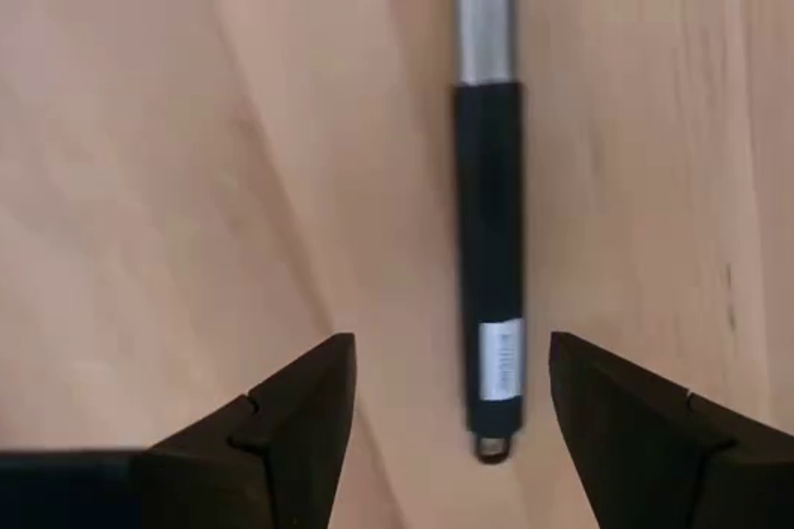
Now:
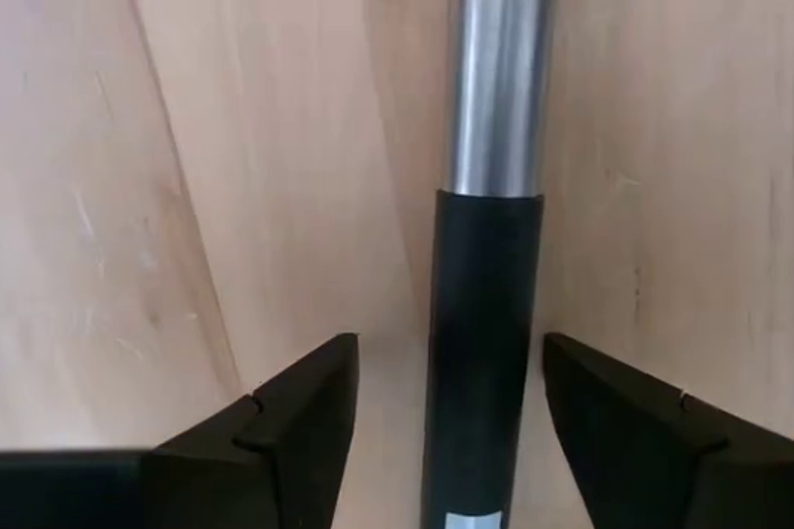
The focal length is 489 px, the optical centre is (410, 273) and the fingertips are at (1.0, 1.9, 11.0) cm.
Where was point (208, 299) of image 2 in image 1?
[283, 212]
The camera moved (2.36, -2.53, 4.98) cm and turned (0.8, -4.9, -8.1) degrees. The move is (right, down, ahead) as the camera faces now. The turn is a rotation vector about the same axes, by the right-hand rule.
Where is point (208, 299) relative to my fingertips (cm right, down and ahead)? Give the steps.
Same point in image 1: (283, 212)
Lens distortion: small
With the camera's turn undone = (283, 212) rotated by (-0.8, 4.9, 8.1) degrees = (336, 206)
Shift in x = 336 - 208 = 128 px
Pixels from centre = 336 - 410 = -74 px
Depth = (focal length · move right - pixels from centre · move ahead) / shift = (489 · 2.36 - (-74) · 4.98) / 128 = (1154.04 - (-368.52)) / 128 = 1522.56 / 128 = 11.9 cm
Right of the camera = (x - centre x) · depth / focal length = (208 - 410) · 11.9 / 489 = -4.9 cm
Down from the camera = (y - centre y) · depth / focal length = (299 - 273) · 11.9 / 489 = 0.6 cm
From the fingertips = (right, down, depth) - fingertips = (-4.9, 0.6, 11.9) - (1.0, 1.9, 11.0) = (-5.9, -1.3, 0.9) cm
Between the fingers? no
